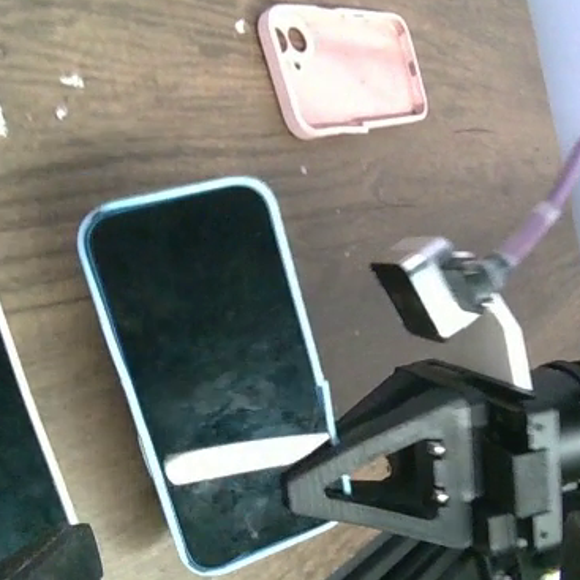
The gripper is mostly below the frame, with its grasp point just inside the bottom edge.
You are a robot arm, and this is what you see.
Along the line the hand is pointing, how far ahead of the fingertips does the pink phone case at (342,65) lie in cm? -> Something like 36.8 centimeters.
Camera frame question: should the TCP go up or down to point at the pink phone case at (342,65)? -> Go up to aim at the pink phone case at (342,65).
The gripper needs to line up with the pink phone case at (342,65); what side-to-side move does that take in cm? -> About 1.0 centimeters to the right, I think.
